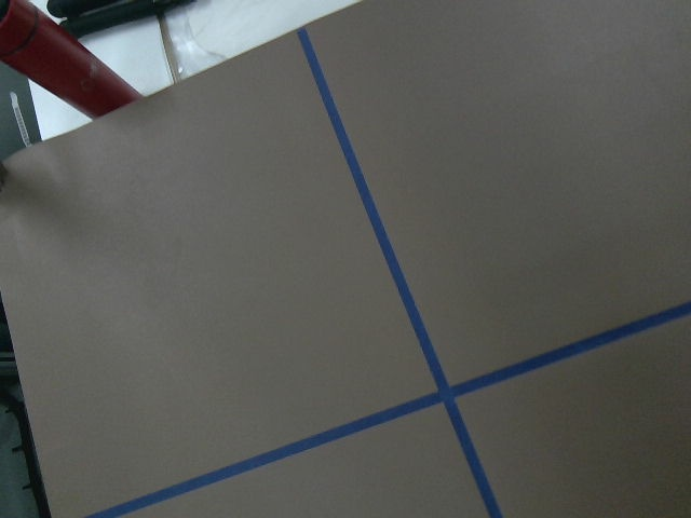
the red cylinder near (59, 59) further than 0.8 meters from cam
no
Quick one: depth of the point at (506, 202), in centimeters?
45.7 centimeters
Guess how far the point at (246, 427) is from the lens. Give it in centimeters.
46.6 centimeters
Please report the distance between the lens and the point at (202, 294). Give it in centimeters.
49.6 centimeters
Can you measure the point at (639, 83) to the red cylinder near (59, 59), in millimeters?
548 millimeters
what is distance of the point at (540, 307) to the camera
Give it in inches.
17.2 inches
